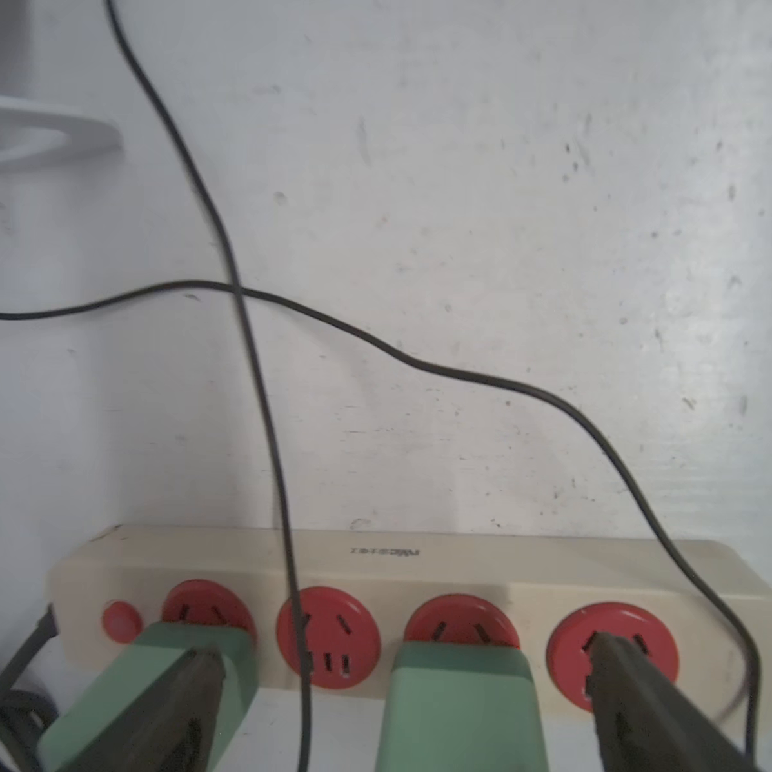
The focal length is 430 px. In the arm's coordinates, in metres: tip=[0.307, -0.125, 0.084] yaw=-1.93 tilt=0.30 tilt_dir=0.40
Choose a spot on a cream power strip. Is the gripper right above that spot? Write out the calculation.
Cream power strip: at (421, 560)
Spot straight below the gripper: (397, 506)
Offset right in the image ~ 0.010 m
Offset up in the image ~ -0.008 m
Image right, in the arm's axes = (cos(yaw), sin(yaw)) = (cos(-1.93), sin(-1.93)) = (-0.352, -0.936)
Image up, in the arm's axes = (-sin(yaw), cos(yaw)) = (0.936, -0.352)
Move = offset right * image right + offset up * image up = 0.010 * (-0.352, -0.936) + (-0.008) * (0.936, -0.352) = (-0.011, -0.007) m
Goal = tip + move = (0.307, -0.125) + (-0.011, -0.007) = (0.296, -0.132) m
Length of the move = sqrt((-0.011)**2 + (-0.007)**2) = 0.013 m
Lined up (within 0.02 m)? 0.013 < 0.02, so yes
